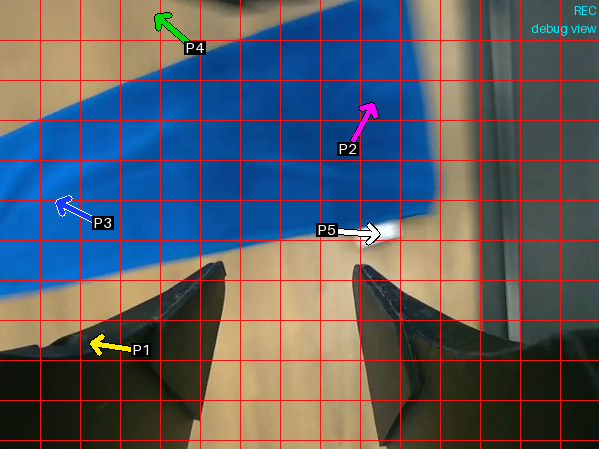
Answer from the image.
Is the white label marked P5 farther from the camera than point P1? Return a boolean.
true
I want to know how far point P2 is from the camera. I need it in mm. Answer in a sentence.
Its depth is about 241 mm.
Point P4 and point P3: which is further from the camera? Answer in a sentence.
The more distant is point P3.
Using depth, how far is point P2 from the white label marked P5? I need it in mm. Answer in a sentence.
My estimate is 86 mm.
